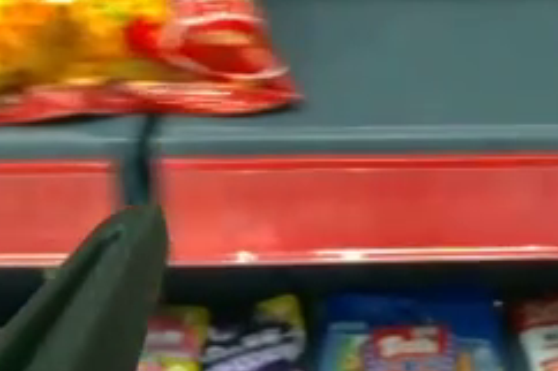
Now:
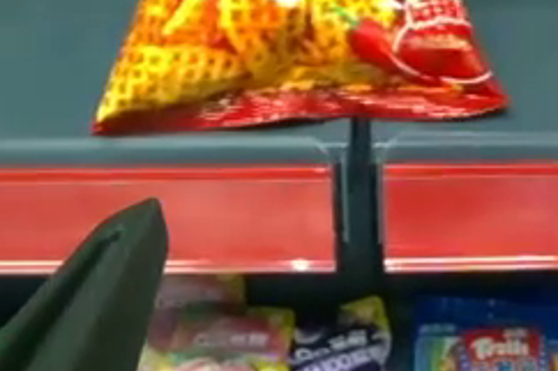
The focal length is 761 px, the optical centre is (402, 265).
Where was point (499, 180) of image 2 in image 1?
[276, 175]
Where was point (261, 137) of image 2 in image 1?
[46, 132]
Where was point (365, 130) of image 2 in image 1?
[155, 125]
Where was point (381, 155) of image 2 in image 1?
[159, 150]
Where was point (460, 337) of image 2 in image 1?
[368, 335]
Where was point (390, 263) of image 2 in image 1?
[181, 257]
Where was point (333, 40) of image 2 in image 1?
[105, 36]
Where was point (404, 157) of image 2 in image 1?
[179, 152]
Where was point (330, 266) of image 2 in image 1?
hidden
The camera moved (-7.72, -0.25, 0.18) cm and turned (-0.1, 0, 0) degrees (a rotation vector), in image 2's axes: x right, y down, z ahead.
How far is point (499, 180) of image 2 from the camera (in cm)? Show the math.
Match in image 1: (276, 175)
Lens distortion: small
Corrected for the turn = (276, 175) rotated by (0.1, 0, 0) degrees = (276, 174)
Parallax in x = 276 - 499 = -223 px
Pixels from centre = 276 - 402 = -126 px
Depth = (focal length × move right - pixels from centre × move ahead) / parallax = (761 × (-7.72) - (-126) × 0.18) / (-223) = (-5874.92 - (-22.68)) / (-223) = -5852.24 / (-223) = 26.2 cm
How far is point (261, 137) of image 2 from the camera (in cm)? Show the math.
Match in image 1: (46, 132)
Lens distortion: small
Corrected for the turn = (46, 132) rotated by (0.1, 0, 0) degrees = (46, 131)
Parallax in x = 46 - 261 = -215 px
Pixels from centre = 46 - 402 = -356 px
Depth = (focal length × move right - pixels from centre × move ahead) / parallax = (761 × (-7.72) - (-356) × 0.18) / (-215) = (-5874.92 - (-64.08)) / (-215) = -5810.84 / (-215) = 27.0 cm
